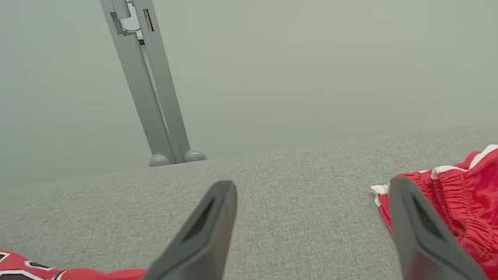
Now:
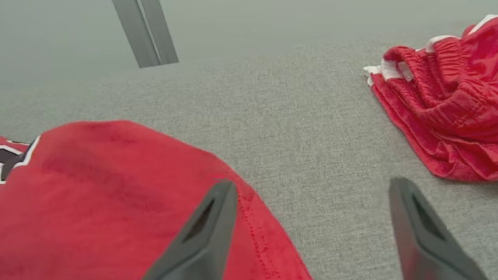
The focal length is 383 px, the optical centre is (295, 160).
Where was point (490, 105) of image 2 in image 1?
[496, 253]
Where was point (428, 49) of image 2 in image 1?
[433, 175]
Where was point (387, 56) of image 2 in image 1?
[394, 179]
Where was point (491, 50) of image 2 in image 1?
[493, 180]
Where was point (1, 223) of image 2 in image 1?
out of view
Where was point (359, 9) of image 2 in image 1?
[363, 103]
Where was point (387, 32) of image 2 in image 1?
[391, 141]
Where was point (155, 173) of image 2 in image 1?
out of view
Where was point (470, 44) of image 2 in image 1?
[473, 177]
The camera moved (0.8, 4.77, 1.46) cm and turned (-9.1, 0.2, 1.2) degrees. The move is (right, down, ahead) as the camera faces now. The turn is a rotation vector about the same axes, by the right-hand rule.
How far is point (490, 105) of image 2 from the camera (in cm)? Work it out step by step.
Match in image 1: (496, 253)
Lens distortion: small
Without the rotation = (496, 253) rotated by (9.1, -0.2, -1.2) degrees = (491, 186)
Shift in y = 186 − 105 = 81 px
Pixels from centre = 186 − 160 = 26 px
Depth = (focal length × move down − pixels from centre × move ahead) ÷ shift = (383 × 4.77 − 26 × 1.46) ÷ 81 = (1826.91 − 37.96) ÷ 81 = 1788.95 ÷ 81 = 22.1 cm
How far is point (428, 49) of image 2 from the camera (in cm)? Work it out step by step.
Match in image 1: (433, 175)
Lens distortion: small
Without the rotation = (433, 175) rotated by (9.1, -0.2, -1.2) degrees = (432, 111)
Shift in y = 111 − 49 = 62 px
Pixels from centre = 111 − 160 = -49 px
Depth = (focal length × move down − pixels from centre × move ahead) ÷ shift = (383 × 4.77 − (-49) × 1.46) ÷ 62 = (1826.91 − (-71.54)) ÷ 62 = 1898.45 ÷ 62 = 30.6 cm
